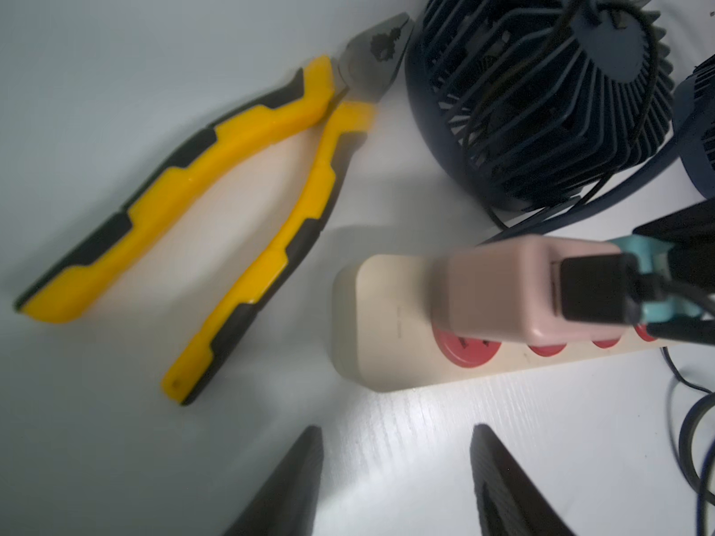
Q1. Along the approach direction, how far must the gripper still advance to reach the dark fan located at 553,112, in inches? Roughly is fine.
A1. Around 3 in.

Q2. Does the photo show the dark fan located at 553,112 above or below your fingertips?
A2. Above.

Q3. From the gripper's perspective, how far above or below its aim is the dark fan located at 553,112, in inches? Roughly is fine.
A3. 3 in up.

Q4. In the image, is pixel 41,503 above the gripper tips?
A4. No.

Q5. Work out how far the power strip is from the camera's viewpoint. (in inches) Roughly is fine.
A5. Around 4 in.

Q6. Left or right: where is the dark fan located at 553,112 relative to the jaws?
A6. Right.

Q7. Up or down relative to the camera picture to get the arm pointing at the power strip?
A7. Up.

